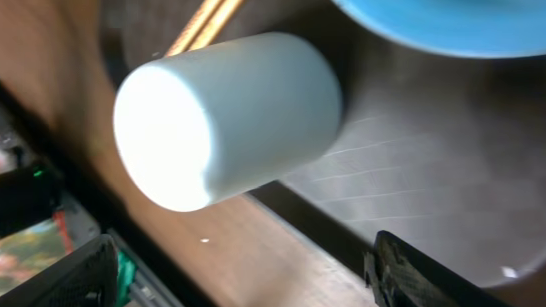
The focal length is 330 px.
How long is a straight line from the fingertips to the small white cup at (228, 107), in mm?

51 millimetres.

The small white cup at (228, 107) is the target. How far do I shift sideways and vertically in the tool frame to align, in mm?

Left: 3 millimetres, then up: 35 millimetres.

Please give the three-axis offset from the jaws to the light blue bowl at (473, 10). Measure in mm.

Right: 84 millimetres, then up: 66 millimetres, then forward: 53 millimetres.

